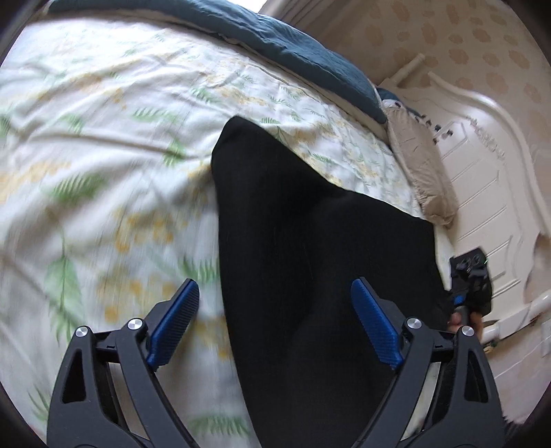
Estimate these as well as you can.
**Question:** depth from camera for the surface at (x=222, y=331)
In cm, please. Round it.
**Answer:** It's roughly 11 cm from the lens.

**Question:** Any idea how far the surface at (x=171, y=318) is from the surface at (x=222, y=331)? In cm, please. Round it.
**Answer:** I'd say 4 cm.

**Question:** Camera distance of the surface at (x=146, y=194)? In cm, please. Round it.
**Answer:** Its depth is about 11 cm.

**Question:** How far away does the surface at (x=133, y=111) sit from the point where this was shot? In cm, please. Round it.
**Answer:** The depth is 14 cm.

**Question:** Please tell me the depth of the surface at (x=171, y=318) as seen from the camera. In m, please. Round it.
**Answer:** That's 0.08 m.

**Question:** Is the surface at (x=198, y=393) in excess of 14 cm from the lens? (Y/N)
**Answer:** N.

